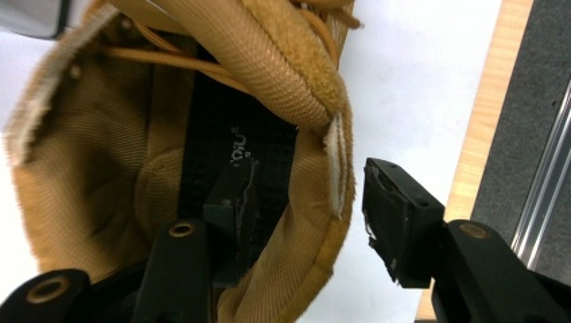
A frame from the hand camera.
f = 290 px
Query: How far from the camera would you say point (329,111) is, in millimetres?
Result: 66 millimetres.
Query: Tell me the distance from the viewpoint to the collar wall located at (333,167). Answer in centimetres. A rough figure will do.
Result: 7 centimetres.
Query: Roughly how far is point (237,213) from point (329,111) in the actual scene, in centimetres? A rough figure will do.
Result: 3 centimetres.
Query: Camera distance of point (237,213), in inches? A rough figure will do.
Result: 3 inches.
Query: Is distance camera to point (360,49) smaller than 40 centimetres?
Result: Yes.
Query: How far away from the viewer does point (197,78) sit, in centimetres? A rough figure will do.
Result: 17 centimetres.
